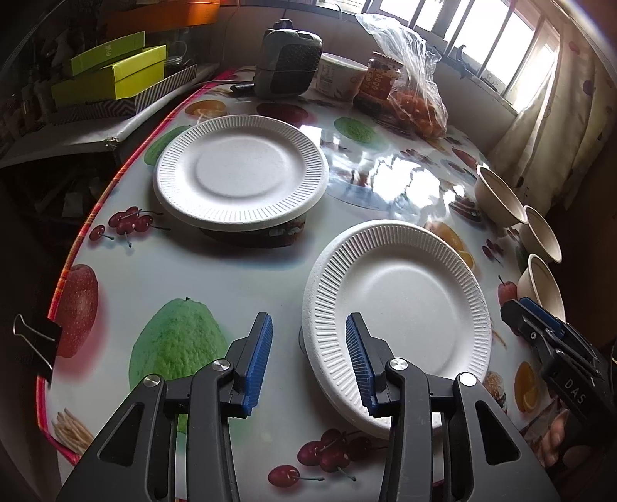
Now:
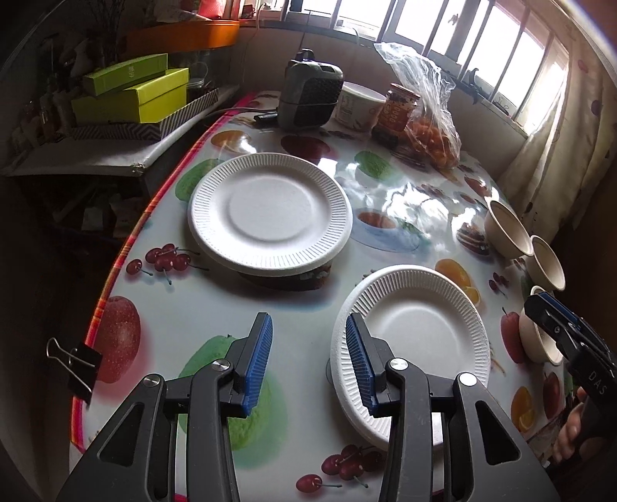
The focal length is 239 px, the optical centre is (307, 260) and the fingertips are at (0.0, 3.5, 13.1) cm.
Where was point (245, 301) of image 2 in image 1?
[208, 259]
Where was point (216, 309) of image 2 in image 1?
[175, 269]
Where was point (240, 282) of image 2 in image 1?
[203, 240]
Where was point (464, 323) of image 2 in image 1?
[459, 287]
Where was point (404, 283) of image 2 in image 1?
[388, 239]
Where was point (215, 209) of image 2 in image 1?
[182, 170]
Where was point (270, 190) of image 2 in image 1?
[241, 149]
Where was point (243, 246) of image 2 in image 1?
[208, 203]
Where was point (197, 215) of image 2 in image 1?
[163, 175]
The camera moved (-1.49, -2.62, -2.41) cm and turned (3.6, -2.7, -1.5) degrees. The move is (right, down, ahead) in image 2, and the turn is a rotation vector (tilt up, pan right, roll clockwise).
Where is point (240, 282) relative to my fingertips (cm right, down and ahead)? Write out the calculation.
Match in image 1: (203, 240)
Lens distortion: too large to triangulate
Estimated depth ~ 20.5 cm
Right of the camera ~ -5.9 cm
Down from the camera ~ 1.9 cm
From the fingertips = (right, down, depth) - fingertips = (-5.9, 1.9, 20.5) - (0.0, 3.5, 13.1) = (-5.9, -1.6, 7.4) cm
Between the fingers? no
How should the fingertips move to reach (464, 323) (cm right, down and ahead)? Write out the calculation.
Match in image 1: (459, 287)
Lens distortion: too large to triangulate
Estimated depth ~ 21.2 cm
Right of the camera ~ 17.0 cm
Down from the camera ~ 6.9 cm
From the fingertips = (right, down, depth) - fingertips = (17.0, 6.9, 21.2) - (0.0, 3.5, 13.1) = (17.0, 3.4, 8.1) cm
Between the fingers? no
